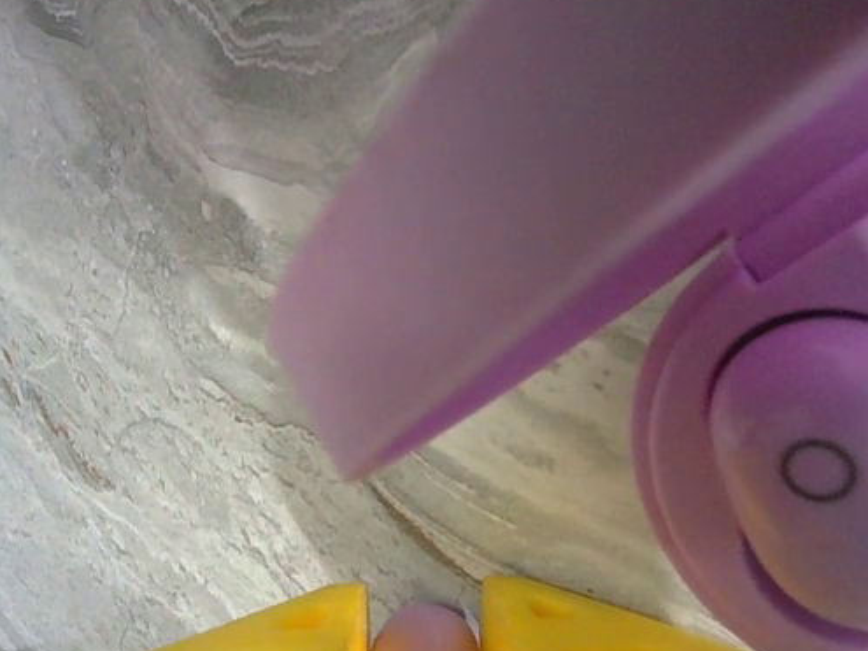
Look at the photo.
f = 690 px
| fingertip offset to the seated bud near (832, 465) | Right 2.4 cm / up 4.8 cm / back 3.4 cm. |
